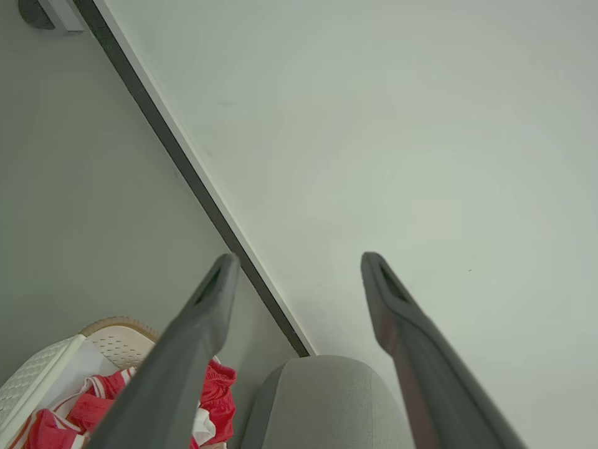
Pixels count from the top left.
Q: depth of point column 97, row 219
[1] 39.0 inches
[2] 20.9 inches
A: [2]
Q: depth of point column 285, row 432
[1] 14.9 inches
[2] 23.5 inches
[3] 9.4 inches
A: [2]
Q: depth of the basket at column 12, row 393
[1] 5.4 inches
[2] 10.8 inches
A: [2]
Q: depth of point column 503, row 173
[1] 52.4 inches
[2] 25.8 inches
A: [2]
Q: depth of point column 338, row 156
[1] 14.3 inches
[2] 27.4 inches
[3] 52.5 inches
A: [2]
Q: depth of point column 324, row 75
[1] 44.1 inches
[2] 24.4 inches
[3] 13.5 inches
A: [2]
